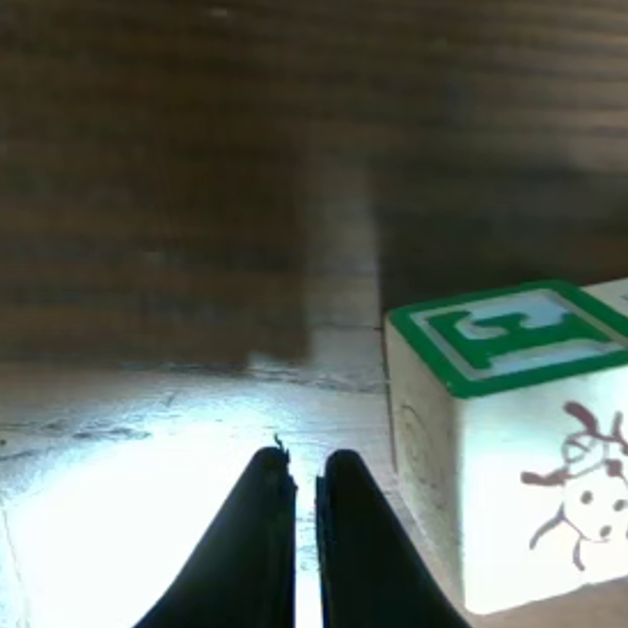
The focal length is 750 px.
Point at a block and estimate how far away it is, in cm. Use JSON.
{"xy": [532, 381], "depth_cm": 8.6}
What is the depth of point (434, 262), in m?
0.11
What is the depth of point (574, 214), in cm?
11.5
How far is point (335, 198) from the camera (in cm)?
10.6
